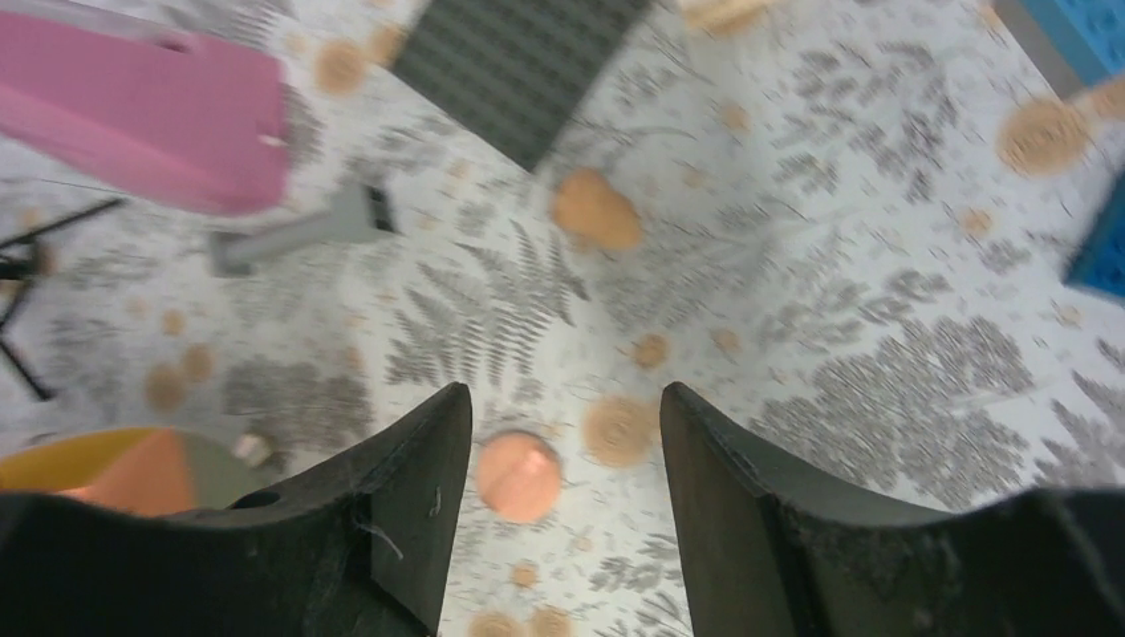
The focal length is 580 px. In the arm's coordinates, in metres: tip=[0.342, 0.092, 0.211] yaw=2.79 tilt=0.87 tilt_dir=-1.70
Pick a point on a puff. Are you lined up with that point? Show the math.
Puff: pixel (518, 475)
Where the gripper would land, going straight down: (656, 342)
Offset right in the picture ≈ -0.087 m
Offset up in the picture ≈ -0.085 m
Picture right, in the arm's axes = (cos(yaw), sin(yaw)) = (cos(2.79), sin(2.79)) = (-0.939, 0.344)
Picture up, in the arm's axes = (-sin(yaw), cos(yaw)) = (-0.344, -0.939)
Move = offset right × picture right + offset up × picture up = -0.087 × (-0.939, 0.344) + (-0.085) × (-0.344, -0.939) = (0.111, 0.050) m
Goal = tip + move = (0.342, 0.092) + (0.111, 0.050) = (0.453, 0.142) m
Distance to move = √(0.111² + 0.050²) = 0.122 m
Lined up (within 0.02 m)? 0.122 ≥ 0.02, so no
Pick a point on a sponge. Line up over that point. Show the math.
Sponge: pixel (596, 210)
Where the gripper would land, going straight down: (656, 342)
Offset right in the picture ≈ -0.030 m
Offset up in the picture ≈ 0.076 m
Picture right, in the arm's axes = (cos(yaw), sin(yaw)) = (cos(2.79), sin(2.79)) = (-0.939, 0.344)
Picture up, in the arm's axes = (-sin(yaw), cos(yaw)) = (-0.344, -0.939)
Move = offset right × picture right + offset up × picture up = -0.030 × (-0.939, 0.344) + 0.076 × (-0.344, -0.939) = (0.002, -0.082) m
Goal = tip + move = (0.342, 0.092) + (0.002, -0.082) = (0.344, 0.010) m
Distance to move = √(0.002² + (-0.082)²) = 0.082 m
Lined up before moving (within 0.02 m)? 0.082 ≥ 0.02, so no
